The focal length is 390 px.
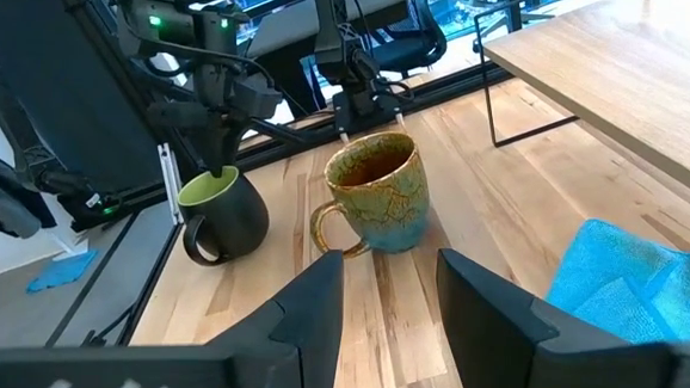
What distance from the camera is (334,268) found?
9.0cm

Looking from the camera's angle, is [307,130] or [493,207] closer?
[493,207]

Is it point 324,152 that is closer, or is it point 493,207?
point 493,207

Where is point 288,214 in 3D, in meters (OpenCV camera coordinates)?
(-0.085, 0.031, 0.591)

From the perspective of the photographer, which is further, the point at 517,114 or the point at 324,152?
the point at 324,152

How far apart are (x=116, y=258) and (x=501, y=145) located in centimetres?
262.6

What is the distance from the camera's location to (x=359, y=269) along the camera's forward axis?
440 millimetres

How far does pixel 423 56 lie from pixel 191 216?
8.002 feet

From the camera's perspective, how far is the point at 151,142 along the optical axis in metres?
0.724

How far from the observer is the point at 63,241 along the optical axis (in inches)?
110.24

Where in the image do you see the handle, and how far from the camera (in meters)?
[193,250], 0.476 meters

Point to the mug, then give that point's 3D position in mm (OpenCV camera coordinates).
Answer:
(222, 210), at (-149, 21, 479)

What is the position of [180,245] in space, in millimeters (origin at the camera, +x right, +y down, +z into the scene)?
(-260, 82, 623)

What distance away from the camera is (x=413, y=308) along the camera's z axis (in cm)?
37.2

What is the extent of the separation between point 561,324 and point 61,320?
269.6cm

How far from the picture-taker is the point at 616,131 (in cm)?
25.4

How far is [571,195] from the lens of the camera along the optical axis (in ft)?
1.371

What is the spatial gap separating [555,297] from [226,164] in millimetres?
402

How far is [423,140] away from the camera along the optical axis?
2.062ft
